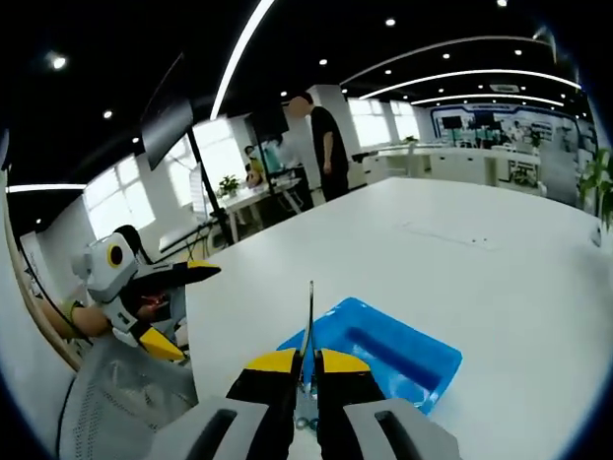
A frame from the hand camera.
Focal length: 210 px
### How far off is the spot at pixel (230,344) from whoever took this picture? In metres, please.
0.290 m or so.

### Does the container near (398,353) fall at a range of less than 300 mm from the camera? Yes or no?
yes

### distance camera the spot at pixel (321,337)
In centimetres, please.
Around 23.5 cm.

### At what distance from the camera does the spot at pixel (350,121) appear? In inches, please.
About 148.1 in from the camera.

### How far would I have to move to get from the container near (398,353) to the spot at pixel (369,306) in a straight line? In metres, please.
I get 0.069 m.

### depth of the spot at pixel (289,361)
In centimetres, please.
Around 7.9 cm.

